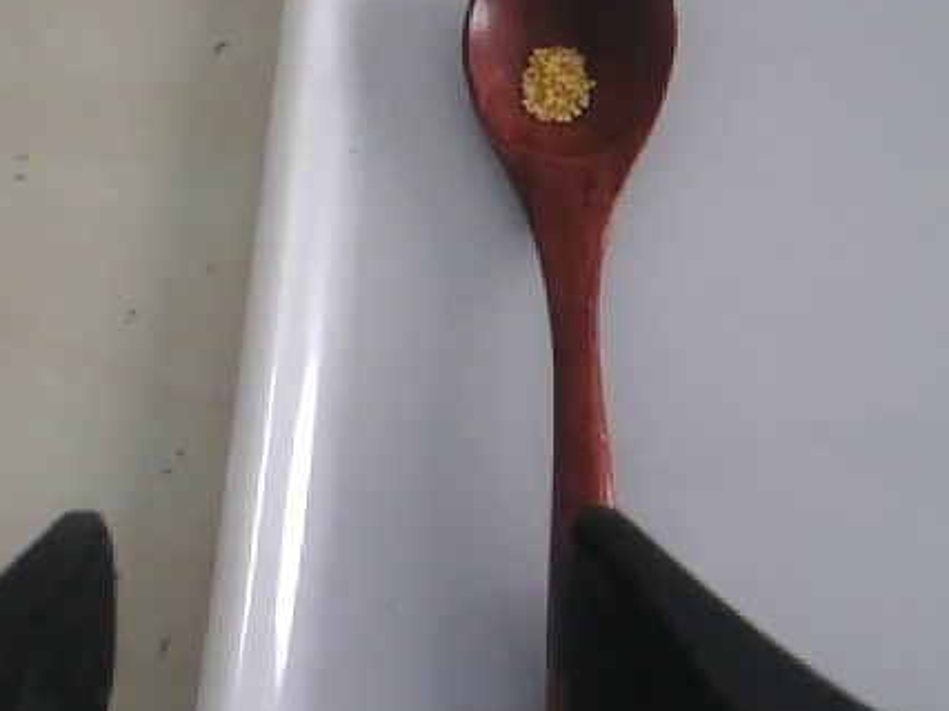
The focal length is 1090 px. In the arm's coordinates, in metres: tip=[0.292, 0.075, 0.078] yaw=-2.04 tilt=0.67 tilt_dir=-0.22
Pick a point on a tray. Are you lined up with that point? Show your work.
Tray: pixel (372, 374)
Going straight down, the gripper lands at: (424, 609)
Gap right in the picture ≈ -0.011 m
Gap up in the picture ≈ 0.045 m
Picture right, in the arm's axes = (cos(yaw), sin(yaw)) = (cos(-2.04), sin(-2.04)) = (-0.452, -0.892)
Picture up, in the arm's axes = (-sin(yaw), cos(yaw)) = (0.892, -0.452)
Move = gap right × picture right + gap up × picture up = -0.011 × (-0.452, -0.892) + 0.045 × (0.892, -0.452) = (0.045, -0.011) m
New position = tip + move = (0.292, 0.075) + (0.045, -0.011) = (0.337, 0.064) m
Distance to move = √(0.045² + (-0.011)²) = 0.046 m
Lined up (within 0.02 m)? 0.046 ≥ 0.02, so no
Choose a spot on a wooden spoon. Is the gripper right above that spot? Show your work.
Wooden spoon: pixel (572, 149)
Going straight down, the gripper lands at: (424, 609)
Gap right in the picture ≈ 0.030 m
Gap up in the picture ≈ 0.088 m
Picture right, in the arm's axes = (cos(yaw), sin(yaw)) = (cos(-2.04), sin(-2.04)) = (-0.452, -0.892)
Picture up, in the arm's axes = (-sin(yaw), cos(yaw)) = (0.892, -0.452)
Move = gap right × picture right + gap up × picture up = 0.030 × (-0.452, -0.892) + 0.088 × (0.892, -0.452) = (0.065, -0.067) m
New position = tip + move = (0.292, 0.075) + (0.065, -0.067) = (0.357, 0.008) m
Distance to move = √(0.065² + (-0.067)²) = 0.093 m
Lined up (within 0.02 m)? 0.093 ≥ 0.02, so no
